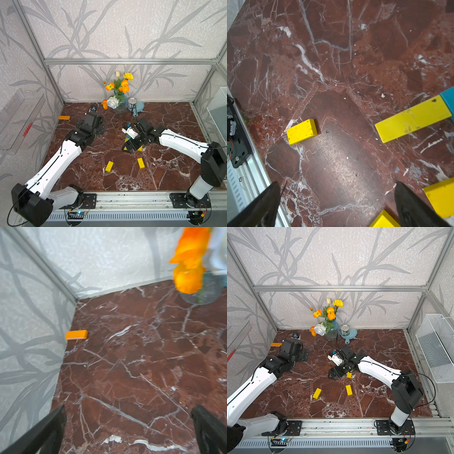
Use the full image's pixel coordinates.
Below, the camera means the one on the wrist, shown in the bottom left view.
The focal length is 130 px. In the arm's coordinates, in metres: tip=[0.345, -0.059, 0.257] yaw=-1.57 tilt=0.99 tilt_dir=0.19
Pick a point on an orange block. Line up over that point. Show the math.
Orange block: at (76, 335)
Where the gripper would land: (156, 412)
Offset right in the picture ≈ -0.268 m
Offset up in the picture ≈ 0.238 m
Picture right, in the arm's axes = (cos(yaw), sin(yaw)) = (cos(-1.57), sin(-1.57)) = (0.001, -1.000)
Picture up, in the arm's axes = (-sin(yaw), cos(yaw)) = (1.000, 0.001)
Move = offset right × picture right + offset up × picture up = -0.268 × (0.001, -1.000) + 0.238 × (1.000, 0.001) = (0.238, 0.268) m
Target = tip + move = (0.345, -0.059) + (0.238, 0.268) = (0.583, 0.209) m
Length of the move = √(0.238² + 0.268²) = 0.358 m
Lined up already (within 0.02 m)? 0.358 ≥ 0.02, so no
